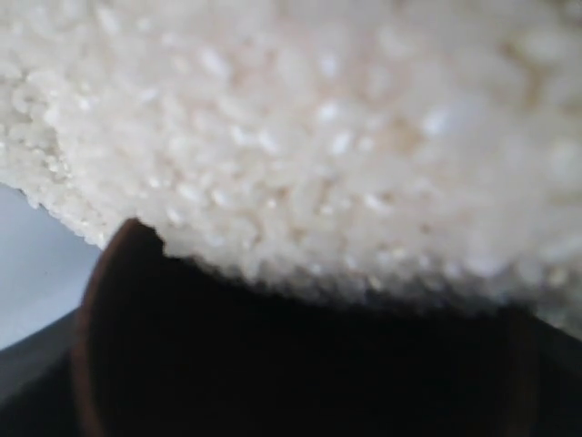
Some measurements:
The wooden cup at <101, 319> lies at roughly 7.5 cm from the camera.
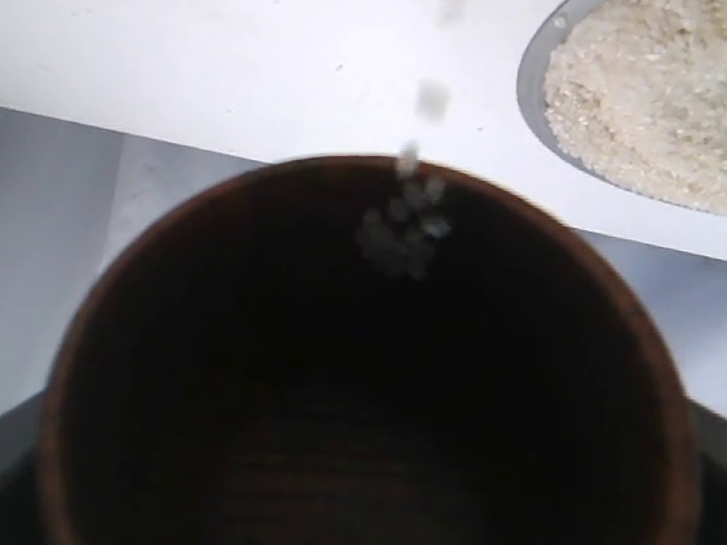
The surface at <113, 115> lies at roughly 47.4 cm from the camera.
